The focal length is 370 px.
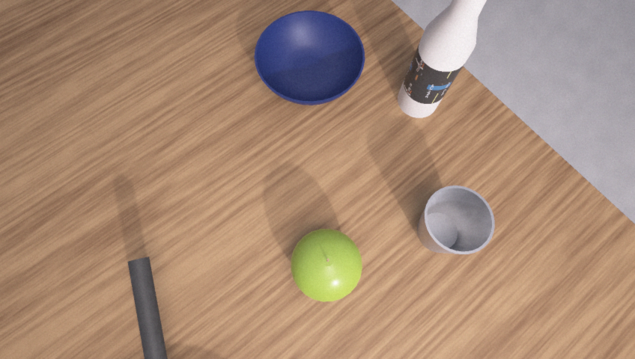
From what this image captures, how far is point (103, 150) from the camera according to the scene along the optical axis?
1.717ft

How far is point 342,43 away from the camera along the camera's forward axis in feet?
1.836

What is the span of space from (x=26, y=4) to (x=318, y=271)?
642mm

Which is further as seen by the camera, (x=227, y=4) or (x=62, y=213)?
(x=227, y=4)

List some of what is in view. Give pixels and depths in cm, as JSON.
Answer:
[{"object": "bowl", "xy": [309, 57], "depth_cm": 57.5}, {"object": "cup", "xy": [456, 221], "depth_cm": 49.0}]

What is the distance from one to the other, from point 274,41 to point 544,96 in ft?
5.082

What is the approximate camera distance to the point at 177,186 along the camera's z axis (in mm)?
508

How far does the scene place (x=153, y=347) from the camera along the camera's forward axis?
39.1 cm

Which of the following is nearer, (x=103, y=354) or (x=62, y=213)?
(x=103, y=354)

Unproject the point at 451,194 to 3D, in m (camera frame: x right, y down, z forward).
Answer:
(0.162, 0.019, 0.450)

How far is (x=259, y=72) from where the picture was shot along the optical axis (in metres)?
0.512

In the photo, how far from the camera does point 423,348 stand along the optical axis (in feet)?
1.471

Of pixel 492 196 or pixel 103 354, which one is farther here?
pixel 492 196

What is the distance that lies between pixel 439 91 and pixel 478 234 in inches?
7.38

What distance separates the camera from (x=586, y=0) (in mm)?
1837

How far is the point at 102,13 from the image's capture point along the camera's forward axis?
0.600 m

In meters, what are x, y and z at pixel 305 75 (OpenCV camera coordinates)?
(-0.019, -0.157, 0.564)

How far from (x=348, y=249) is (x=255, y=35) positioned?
0.379 meters
